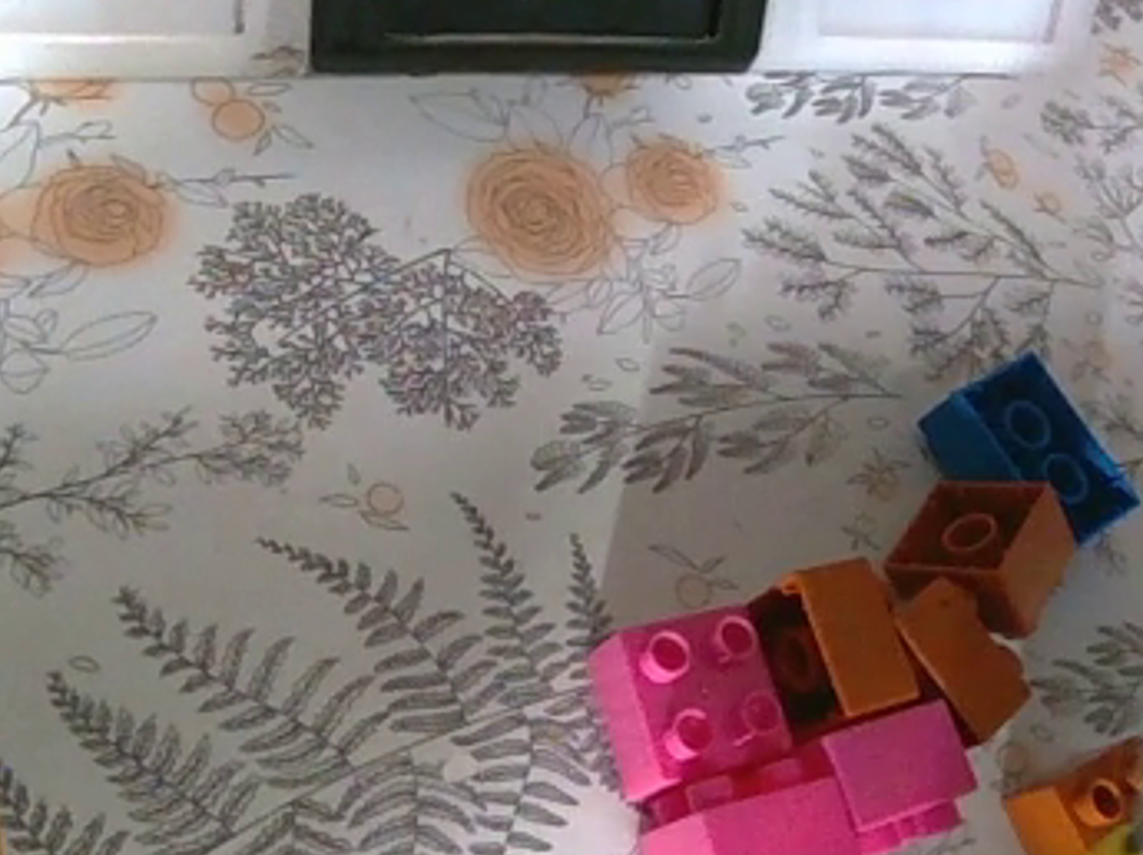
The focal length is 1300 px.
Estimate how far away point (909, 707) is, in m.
0.271
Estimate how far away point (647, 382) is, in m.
0.319
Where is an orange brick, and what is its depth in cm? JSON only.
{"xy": [1065, 816], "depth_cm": 28.2}
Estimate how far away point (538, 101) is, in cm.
35.2
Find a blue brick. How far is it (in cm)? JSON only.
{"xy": [1005, 429], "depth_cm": 32.5}
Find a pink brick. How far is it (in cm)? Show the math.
Pixel: (687, 704)
Edge pixels: (606, 724), (770, 673)
Span in the image = sqrt((770 - 606)^2 + (724 - 673)^2) = 172 px
Actual span ≈ 3.6 cm
Distance = focal length * actual span / span in the image = 1300 * 3.6 / 172 = 27.2 cm
